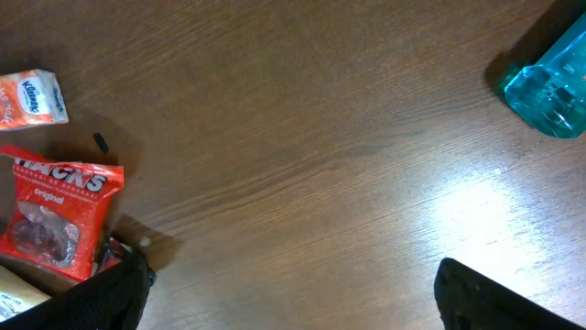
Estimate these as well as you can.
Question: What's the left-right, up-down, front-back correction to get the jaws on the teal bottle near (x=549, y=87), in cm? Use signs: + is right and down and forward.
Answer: [+23.5, -2.3, +20.3]

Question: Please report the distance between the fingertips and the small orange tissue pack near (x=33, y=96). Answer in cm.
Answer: 33.8

